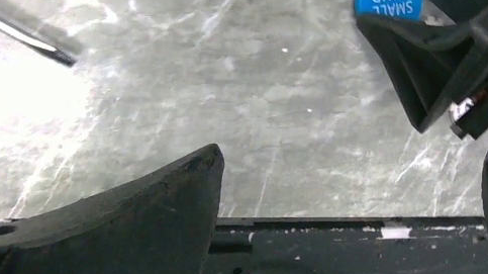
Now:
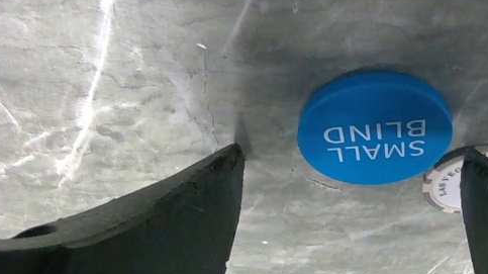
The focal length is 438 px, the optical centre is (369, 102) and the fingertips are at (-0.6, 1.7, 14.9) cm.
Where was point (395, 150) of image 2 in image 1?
[401, 8]
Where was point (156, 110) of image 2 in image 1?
out of view
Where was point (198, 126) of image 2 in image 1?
out of view
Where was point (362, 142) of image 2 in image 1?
[387, 1]
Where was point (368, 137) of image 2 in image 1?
out of view
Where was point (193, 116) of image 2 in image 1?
out of view
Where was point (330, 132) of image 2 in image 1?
out of view
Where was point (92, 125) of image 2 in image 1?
out of view
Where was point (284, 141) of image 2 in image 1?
[337, 7]
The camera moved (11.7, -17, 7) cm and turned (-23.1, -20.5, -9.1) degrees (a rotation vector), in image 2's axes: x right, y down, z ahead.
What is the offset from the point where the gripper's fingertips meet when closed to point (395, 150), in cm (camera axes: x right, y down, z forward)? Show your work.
Same point in image 1: (401, 8)
Lens distortion: small
Without the rotation = (401, 8) rotated by (23.1, 20.5, 9.1) degrees = (636, -210)
Shift in y = -210 − 150 = -360 px
Pixels from centre = -210 − 102 = -312 px
Depth = (focal length × move down − pixels from centre × move ahead) / shift = (438 × (-17) − (-312) × 7) / (-360) = (-7446 − (-2184)) / (-360) = -5262 / (-360) = 14.6 cm
Right of the camera = (x − centre x) × depth / focal length = (395 − 369) × 14.6 / 438 = 0.9 cm
Down from the camera = (y − centre y) × depth / focal length = (150 − 102) × 14.6 / 438 = 1.6 cm
Offset = (right, down, depth) − fingertips = (0.9, 1.6, 14.6) − (-0.6, 1.7, 14.9) = (1.5, -0.1, -0.3) cm
Would the fingertips close on that exact spot? yes
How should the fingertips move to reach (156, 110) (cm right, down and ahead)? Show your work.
Same point in image 1: out of view, so can't triangulate
Depth ≈ 13.6 cm
Right of the camera = (x − centre x) × depth / focal length = (156 − 369) × 13.6 / 438 = -6.6 cm
Down from the camera = (y − centre y) × depth / focal length = (110 − 102) × 13.6 / 438 = 0.2 cm
Offset = (right, down, depth) − fingertips = (-6.6, 0.2, 13.6) − (-0.6, 1.7, 14.9) = (-6.0, -1.5, -1.3) cm
Would the fingertips close on that exact spot? no
